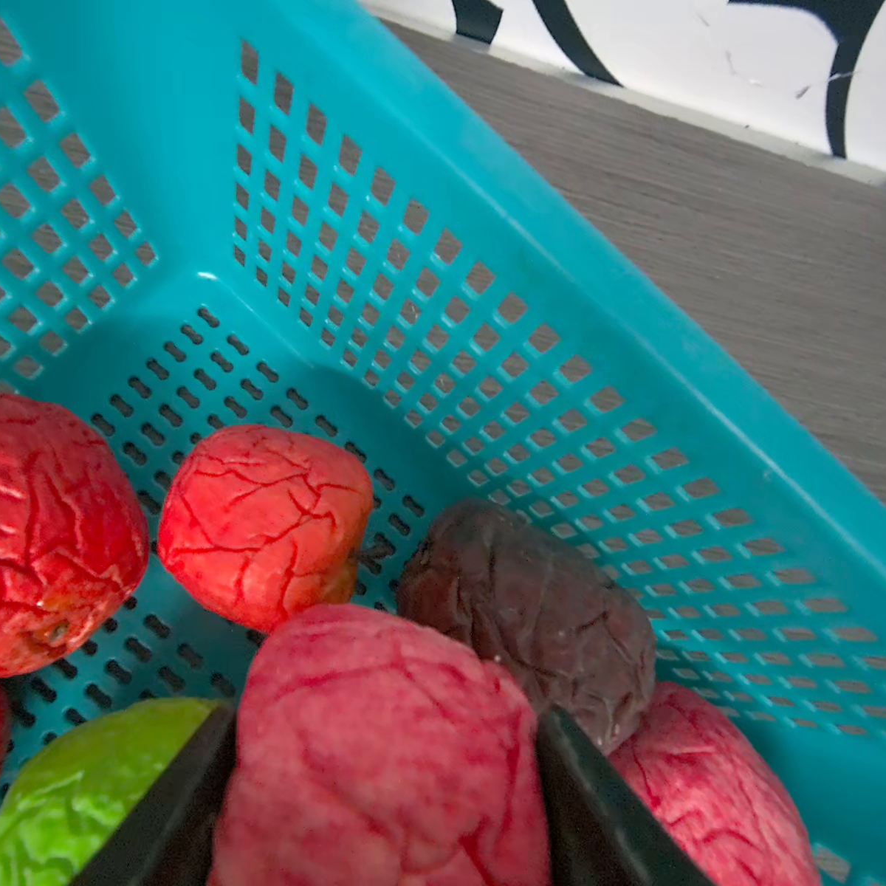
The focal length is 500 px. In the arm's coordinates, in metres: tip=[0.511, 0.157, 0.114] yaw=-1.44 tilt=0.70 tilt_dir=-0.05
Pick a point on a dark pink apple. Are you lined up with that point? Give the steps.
Dark pink apple: pixel (379, 782)
Where the gripper would land if lowered vertically: (403, 729)
Error right in the image: about -0.007 m
Error up in the image: about 0.000 m
Image right, in the arm's axes = (cos(yaw), sin(yaw)) = (cos(-1.44), sin(-1.44)) = (0.130, -0.991)
Image up, in the arm's axes = (-sin(yaw), cos(yaw)) = (0.991, 0.130)
Move = error right * image right + error up * image up = -0.007 * (0.130, -0.991) + 0.000 * (0.991, 0.130) = (-0.001, 0.007) m
Target = tip + move = (0.511, 0.157) + (-0.001, 0.007) = (0.510, 0.164) m
Length of the move = sqrt((-0.001)^2 + 0.007^2) = 0.007 m
Lined up (within 0.02 m)? 0.007 < 0.02, so yes
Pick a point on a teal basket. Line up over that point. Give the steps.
Teal basket: pixel (173, 154)
Where the gripper would land if lowered vertically: (403, 729)
Error right in the image: about -0.066 m
Error up in the image: about 0.141 m
Image right, in the arm's axes = (cos(yaw), sin(yaw)) = (cos(-1.44), sin(-1.44)) = (0.130, -0.991)
Image up, in the arm's axes = (-sin(yaw), cos(yaw)) = (0.991, 0.130)
Move = error right * image right + error up * image up = -0.066 * (0.130, -0.991) + 0.141 * (0.991, 0.130) = (0.131, 0.084) m
Target = tip + move = (0.511, 0.157) + (0.131, 0.084) = (0.642, 0.241) m
Length of the move = sqrt(0.131^2 + 0.084^2) = 0.156 m
Lined up before the move (within 0.02 m)? 0.156 >= 0.02, so no
